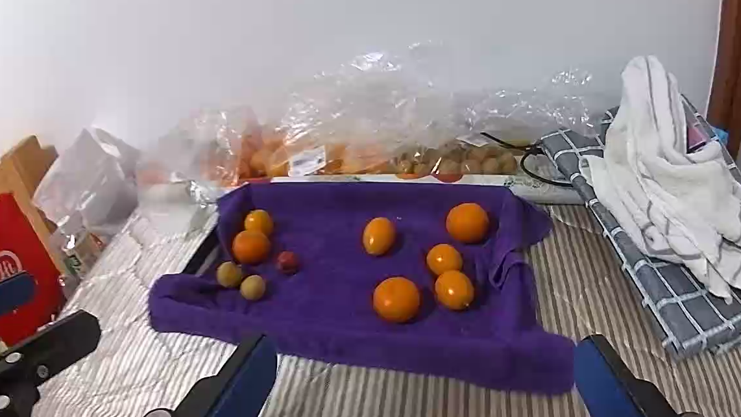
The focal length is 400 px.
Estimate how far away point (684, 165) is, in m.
0.31
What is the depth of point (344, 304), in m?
0.36
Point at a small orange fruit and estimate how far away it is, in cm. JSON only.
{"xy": [398, 297], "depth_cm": 32.7}
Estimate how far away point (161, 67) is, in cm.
54.6
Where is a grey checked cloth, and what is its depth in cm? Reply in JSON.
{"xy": [693, 320], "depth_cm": 27.7}
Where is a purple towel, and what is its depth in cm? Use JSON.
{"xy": [318, 312], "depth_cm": 35.1}
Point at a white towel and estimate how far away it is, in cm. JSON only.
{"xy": [679, 203], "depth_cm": 31.5}
